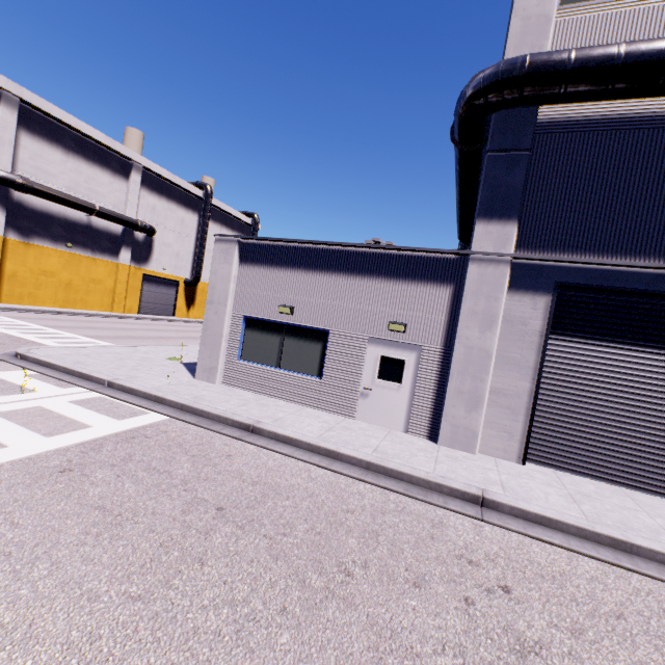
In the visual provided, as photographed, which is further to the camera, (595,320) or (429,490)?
(595,320)

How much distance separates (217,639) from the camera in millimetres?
2988

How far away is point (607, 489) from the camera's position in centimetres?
727

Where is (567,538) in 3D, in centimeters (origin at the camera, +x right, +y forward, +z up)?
(384, 543, -337)

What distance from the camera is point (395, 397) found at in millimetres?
9164

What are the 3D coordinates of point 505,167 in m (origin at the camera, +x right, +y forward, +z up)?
(4.20, 8.07, 4.00)

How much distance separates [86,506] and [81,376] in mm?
7021

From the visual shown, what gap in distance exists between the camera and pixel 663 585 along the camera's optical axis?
4.73m

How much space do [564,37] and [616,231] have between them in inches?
189

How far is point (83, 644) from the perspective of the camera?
2771 mm

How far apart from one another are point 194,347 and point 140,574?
1610 cm

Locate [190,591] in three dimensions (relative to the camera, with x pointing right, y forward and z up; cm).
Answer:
(-146, 343, -267)

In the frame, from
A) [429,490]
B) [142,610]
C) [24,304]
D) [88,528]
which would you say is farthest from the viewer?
[24,304]

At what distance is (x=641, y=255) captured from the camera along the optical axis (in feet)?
23.8

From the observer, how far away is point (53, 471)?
516 cm

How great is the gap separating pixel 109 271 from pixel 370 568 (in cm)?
3716

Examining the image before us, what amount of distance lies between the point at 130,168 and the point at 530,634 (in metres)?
41.3

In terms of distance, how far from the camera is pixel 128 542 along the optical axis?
3.95 meters

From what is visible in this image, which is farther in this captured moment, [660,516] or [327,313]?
[327,313]

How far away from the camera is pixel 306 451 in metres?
7.25

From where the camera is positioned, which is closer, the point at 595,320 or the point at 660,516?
the point at 660,516

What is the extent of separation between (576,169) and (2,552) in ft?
38.7

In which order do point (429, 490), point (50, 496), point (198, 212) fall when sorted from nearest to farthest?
point (50, 496), point (429, 490), point (198, 212)
